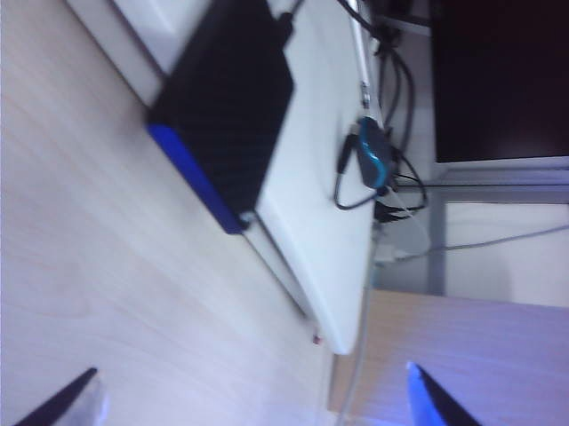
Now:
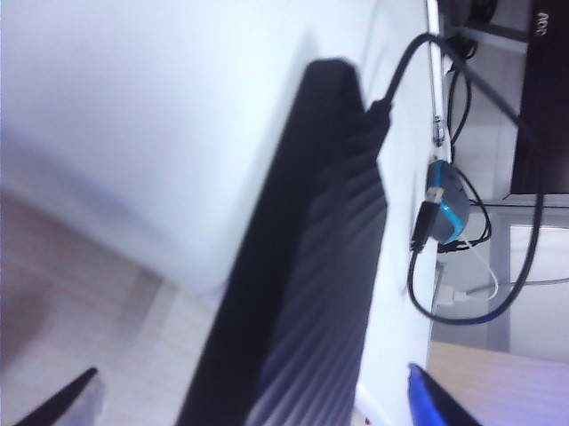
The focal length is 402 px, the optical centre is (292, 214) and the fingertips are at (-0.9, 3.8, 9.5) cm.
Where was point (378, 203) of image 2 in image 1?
[283, 69]
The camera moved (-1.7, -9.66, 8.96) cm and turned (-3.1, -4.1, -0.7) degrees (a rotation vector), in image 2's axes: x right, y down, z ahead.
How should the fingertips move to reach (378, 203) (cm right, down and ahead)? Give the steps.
In image 1: (283, 69)
Lens distortion: small
With the camera's turn undone = (283, 69) rotated by (3.1, 4.1, 0.7) degrees = (314, 44)
Disparity in y = 44 − 203 = -159 px
Pixels from centre = 44 − 214 = -170 px
Depth = (focal length × move down − pixels from centre × move ahead) / disparity = (402 × (-9.66) − (-170) × 8.96) / (-159) = (-3883.32 − (-1523.2)) / (-159) = -2360.12 / (-159) = 14.8 cm
Right of the camera = (x − centre x) × depth / focal length = (378 − 292) × 14.8 / 402 = 3.2 cm
Down from the camera = (y − centre y) × depth / focal length = (203 − 214) × 14.8 / 402 = -0.4 cm
From the fingertips = (right, down, depth) − fingertips = (3.2, -0.4, 14.8) − (-0.9, 3.8, 9.5) = (4.1, -4.2, 5.3) cm
Between the fingers? no
